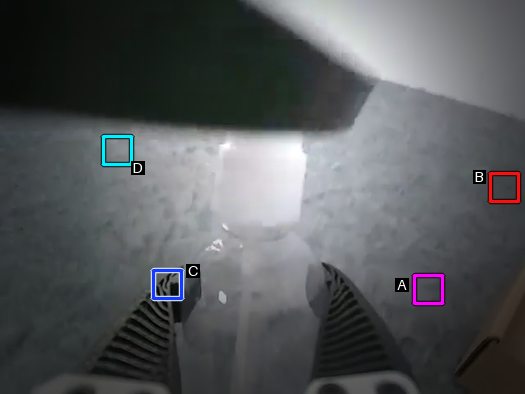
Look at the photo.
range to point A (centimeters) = 24.5
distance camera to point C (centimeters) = 10.8
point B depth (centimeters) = 31.6
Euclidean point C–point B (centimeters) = 31.1
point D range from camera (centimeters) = 34.8
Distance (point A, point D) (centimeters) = 28.8
